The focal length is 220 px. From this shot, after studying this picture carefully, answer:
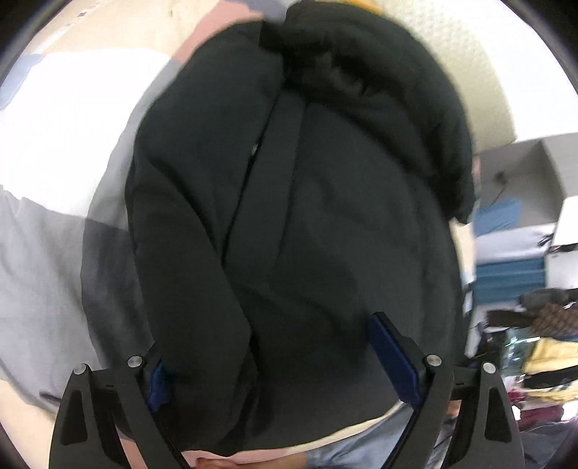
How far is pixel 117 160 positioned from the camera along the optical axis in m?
0.128

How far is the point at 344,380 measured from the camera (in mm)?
102

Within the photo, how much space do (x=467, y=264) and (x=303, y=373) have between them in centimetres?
102.3

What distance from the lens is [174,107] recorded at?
9.3cm

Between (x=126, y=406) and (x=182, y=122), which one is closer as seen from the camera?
(x=126, y=406)

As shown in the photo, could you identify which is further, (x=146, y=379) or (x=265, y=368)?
(x=265, y=368)

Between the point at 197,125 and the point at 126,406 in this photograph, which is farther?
the point at 197,125

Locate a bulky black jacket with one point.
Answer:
(289, 217)

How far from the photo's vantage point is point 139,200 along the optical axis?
0.085 m

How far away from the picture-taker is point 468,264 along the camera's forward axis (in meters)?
0.753

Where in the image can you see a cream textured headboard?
(479, 72)

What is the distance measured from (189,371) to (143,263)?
4.7 cm

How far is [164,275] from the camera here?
0.253 ft

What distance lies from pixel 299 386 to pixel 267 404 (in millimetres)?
18

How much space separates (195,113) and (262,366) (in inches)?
5.33

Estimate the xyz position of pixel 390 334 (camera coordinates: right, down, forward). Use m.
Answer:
(0.049, 0.039, 0.091)

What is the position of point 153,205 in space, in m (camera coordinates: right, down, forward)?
(-0.059, -0.021, 0.085)

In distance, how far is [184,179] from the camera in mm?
94

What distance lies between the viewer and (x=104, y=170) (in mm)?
126
